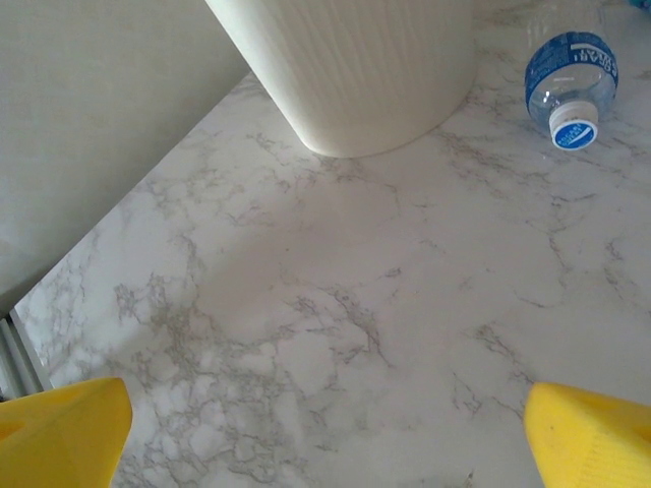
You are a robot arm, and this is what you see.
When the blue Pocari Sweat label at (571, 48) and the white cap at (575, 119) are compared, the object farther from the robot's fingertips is the blue Pocari Sweat label.
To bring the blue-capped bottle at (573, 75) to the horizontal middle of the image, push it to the left.
